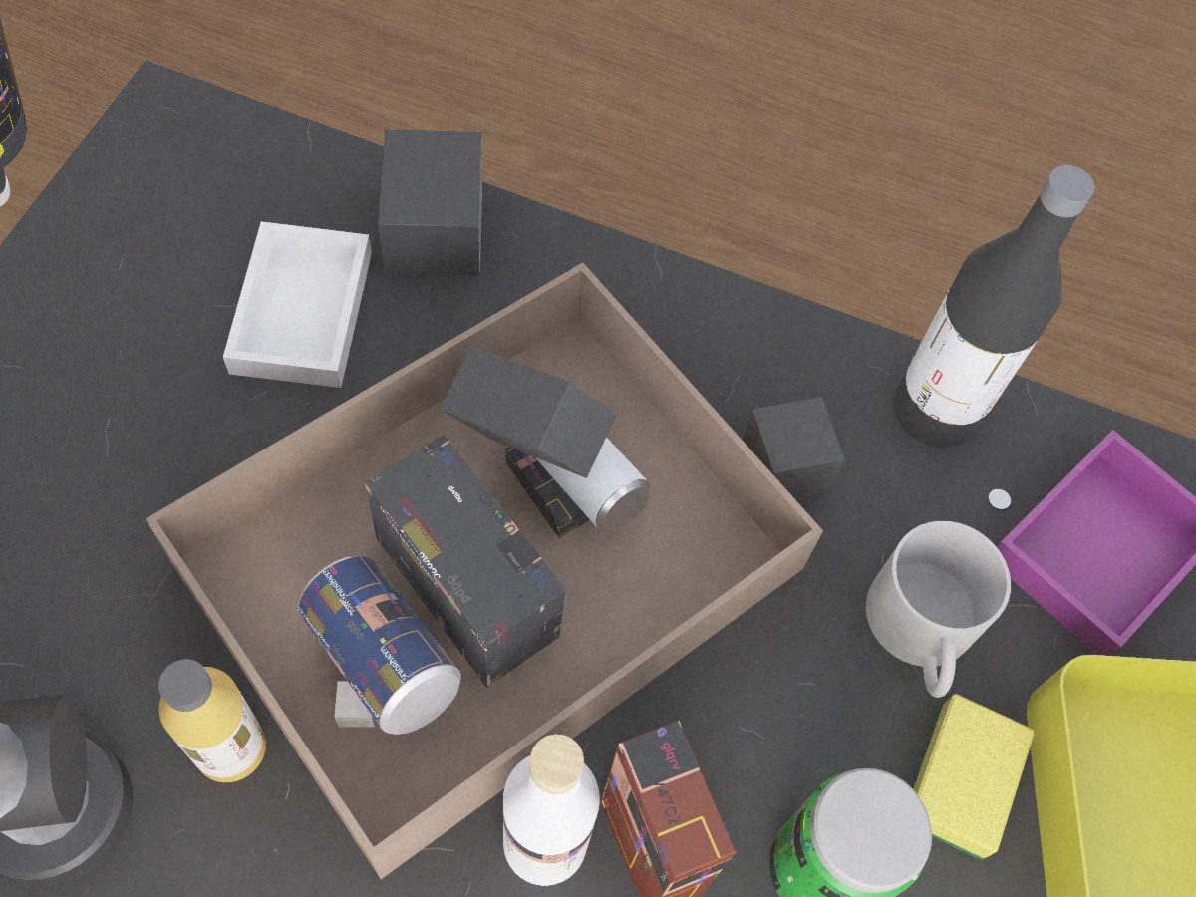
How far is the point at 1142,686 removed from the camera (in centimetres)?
99.7

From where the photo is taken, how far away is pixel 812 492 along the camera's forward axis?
1065mm

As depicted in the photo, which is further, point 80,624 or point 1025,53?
point 1025,53

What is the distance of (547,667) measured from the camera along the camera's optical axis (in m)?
0.984

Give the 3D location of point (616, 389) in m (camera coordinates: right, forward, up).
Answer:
(0.016, 1.102, 0.051)

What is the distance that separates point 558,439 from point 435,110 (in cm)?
158.7

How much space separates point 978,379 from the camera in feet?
3.282

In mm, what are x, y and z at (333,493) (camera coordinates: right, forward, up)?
(-213, 1040, -36)

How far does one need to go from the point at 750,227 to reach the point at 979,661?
4.581ft

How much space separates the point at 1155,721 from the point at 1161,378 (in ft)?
4.447

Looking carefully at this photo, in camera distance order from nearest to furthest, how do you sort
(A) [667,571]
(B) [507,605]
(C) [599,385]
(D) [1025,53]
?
(B) [507,605]
(A) [667,571]
(C) [599,385]
(D) [1025,53]

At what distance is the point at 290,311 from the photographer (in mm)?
1117

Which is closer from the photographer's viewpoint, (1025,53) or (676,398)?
(676,398)

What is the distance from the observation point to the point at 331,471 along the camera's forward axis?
1.048 meters

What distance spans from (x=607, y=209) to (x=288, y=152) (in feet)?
3.740

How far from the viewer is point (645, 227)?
227.7cm

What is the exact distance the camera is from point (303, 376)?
107.8cm
